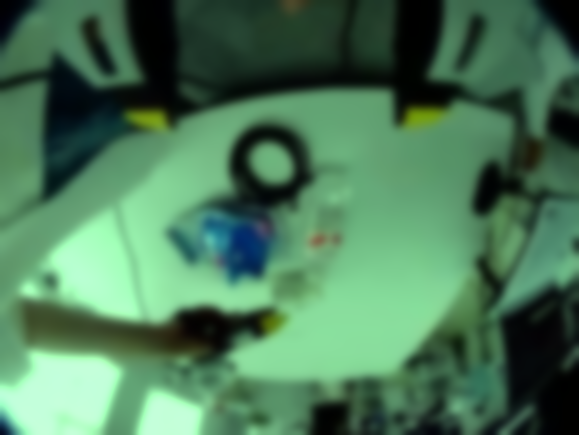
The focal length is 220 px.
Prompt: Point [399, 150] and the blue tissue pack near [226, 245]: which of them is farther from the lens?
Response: That's the blue tissue pack near [226, 245].

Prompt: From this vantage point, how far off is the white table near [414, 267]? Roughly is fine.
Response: Approximately 383 millimeters.

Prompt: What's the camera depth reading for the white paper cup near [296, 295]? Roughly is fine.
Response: Roughly 364 millimeters.

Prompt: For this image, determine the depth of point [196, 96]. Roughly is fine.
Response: It's roughly 223 millimeters from the lens.

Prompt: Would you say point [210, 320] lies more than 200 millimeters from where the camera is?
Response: yes

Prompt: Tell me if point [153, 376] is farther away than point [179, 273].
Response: yes

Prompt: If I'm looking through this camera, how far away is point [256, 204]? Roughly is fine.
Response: About 298 millimeters from the camera.

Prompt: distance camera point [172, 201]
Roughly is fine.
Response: About 333 millimeters from the camera.

